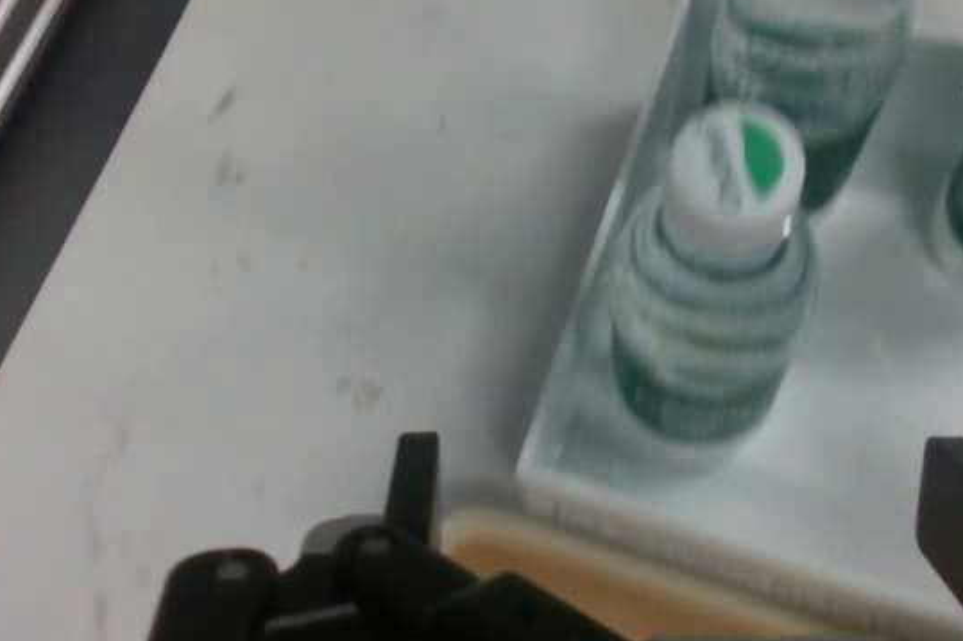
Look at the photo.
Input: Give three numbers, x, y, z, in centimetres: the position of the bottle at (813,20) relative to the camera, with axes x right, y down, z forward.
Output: [9.3, -7.3, 31.9]
